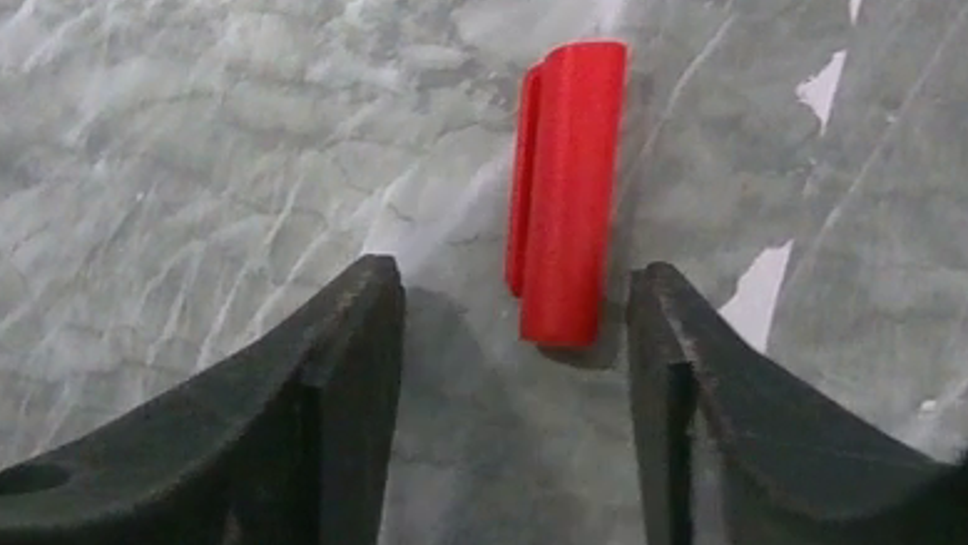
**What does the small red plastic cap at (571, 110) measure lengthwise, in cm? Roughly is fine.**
4 centimetres

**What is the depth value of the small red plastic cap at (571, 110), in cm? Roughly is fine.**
15 centimetres

